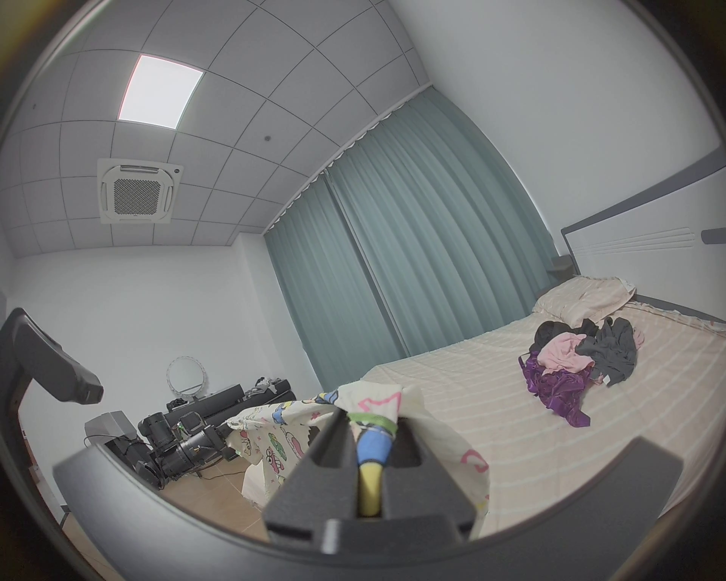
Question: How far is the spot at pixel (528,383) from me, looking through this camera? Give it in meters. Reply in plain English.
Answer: Looking through the camera, the spot at pixel (528,383) is about 0.540 meters away.

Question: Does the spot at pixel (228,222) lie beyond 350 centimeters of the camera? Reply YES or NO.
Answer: NO.

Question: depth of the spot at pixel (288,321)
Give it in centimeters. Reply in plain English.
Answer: The distance between the lens and the spot at pixel (288,321) is 285.5 centimeters.

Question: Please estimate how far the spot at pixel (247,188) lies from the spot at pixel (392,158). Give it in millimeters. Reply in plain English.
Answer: Measured point to point, the spot at pixel (247,188) and the spot at pixel (392,158) are 1807 millimeters apart.

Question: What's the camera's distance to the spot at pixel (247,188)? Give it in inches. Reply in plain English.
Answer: The distance from the camera to the spot at pixel (247,188) is 82.6 inches.

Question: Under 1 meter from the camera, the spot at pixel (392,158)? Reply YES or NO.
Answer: NO.

